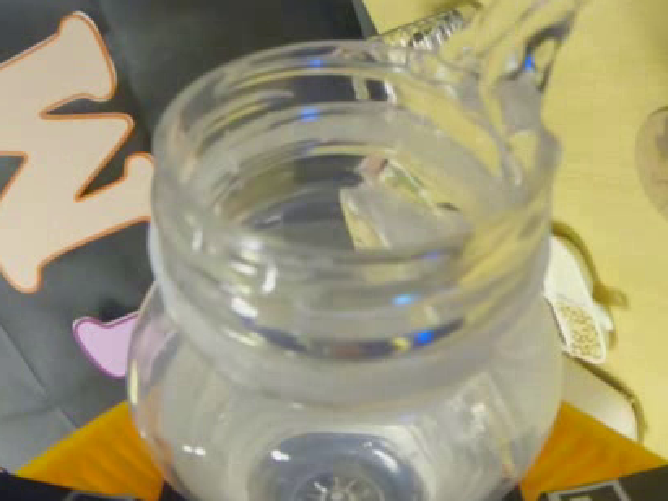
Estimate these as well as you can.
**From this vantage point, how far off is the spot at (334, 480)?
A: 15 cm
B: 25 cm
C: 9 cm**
C

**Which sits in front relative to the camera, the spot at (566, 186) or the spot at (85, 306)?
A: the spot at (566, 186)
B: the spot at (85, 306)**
A

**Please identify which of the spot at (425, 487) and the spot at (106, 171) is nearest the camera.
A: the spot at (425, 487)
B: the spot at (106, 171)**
A

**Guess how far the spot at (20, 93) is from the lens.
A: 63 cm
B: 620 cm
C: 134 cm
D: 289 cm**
A

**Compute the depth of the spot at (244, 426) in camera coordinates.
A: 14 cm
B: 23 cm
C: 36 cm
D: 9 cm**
D

